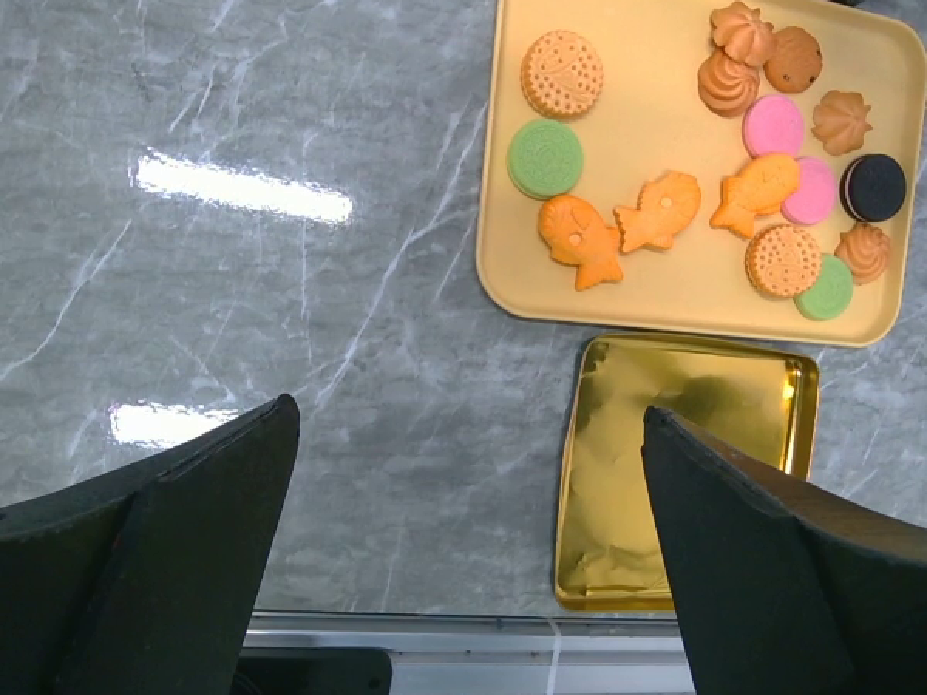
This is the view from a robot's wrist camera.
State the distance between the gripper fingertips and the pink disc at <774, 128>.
Around 34.2 cm.
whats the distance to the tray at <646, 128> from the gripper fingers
Around 28.6 cm.
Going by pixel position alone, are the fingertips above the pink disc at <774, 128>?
No.
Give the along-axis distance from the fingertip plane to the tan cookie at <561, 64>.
Around 26.1 cm.
